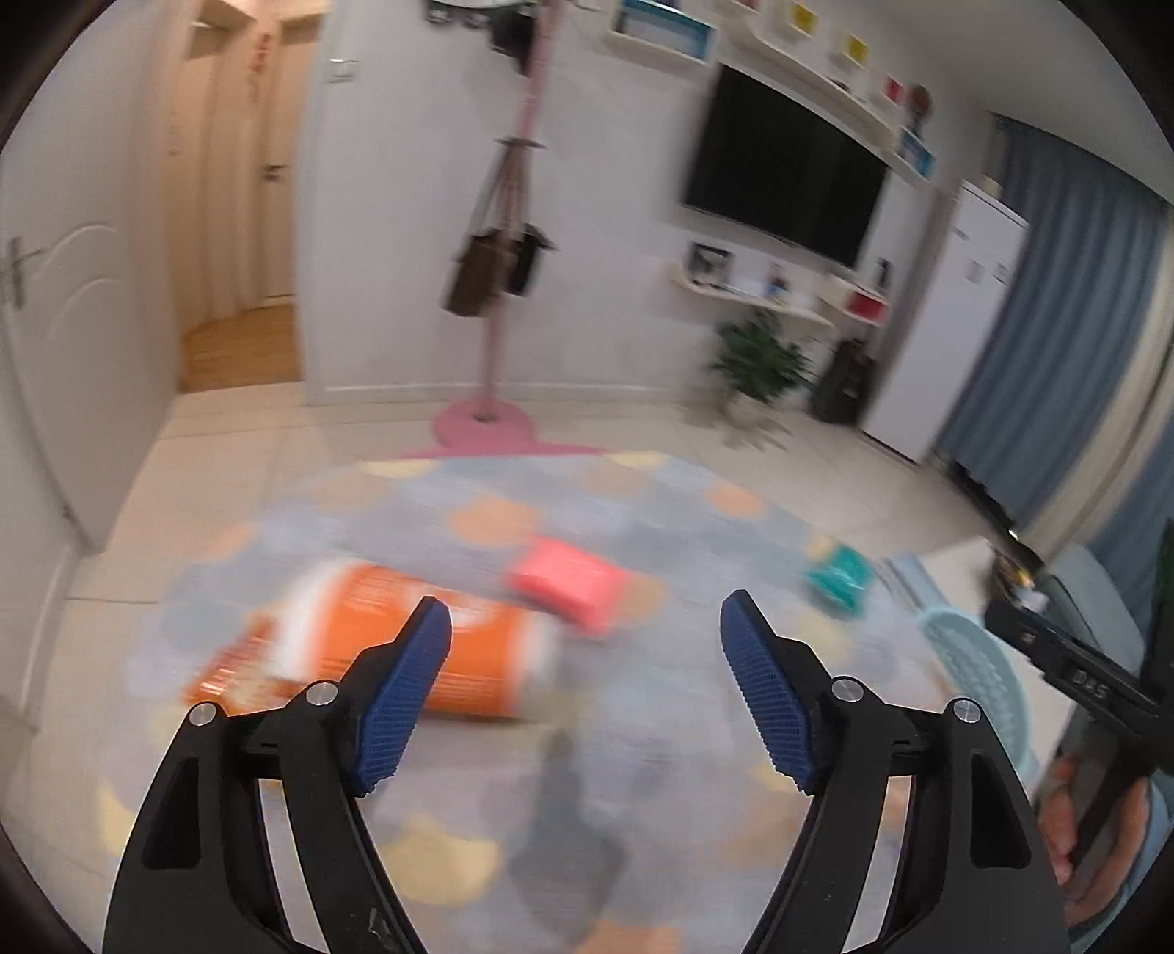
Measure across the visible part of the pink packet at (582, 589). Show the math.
Real size ≈ 5.9 cm
Edge pixels: (523, 558), (617, 608)
Size in the image = √((617 - 523)² + (608 - 558)²) = 106 px
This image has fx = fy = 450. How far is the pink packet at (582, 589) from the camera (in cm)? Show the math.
Distance = focal length · real size / size in the image = 450 · 5.9 / 106 = 25.0 cm
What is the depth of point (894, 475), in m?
2.02
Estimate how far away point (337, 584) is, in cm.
17.3
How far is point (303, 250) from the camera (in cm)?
110.9
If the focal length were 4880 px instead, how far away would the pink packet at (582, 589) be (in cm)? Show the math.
Distance = focal length · real size / size in the image = 4880 · 5.9 / 106 = 271.6 cm
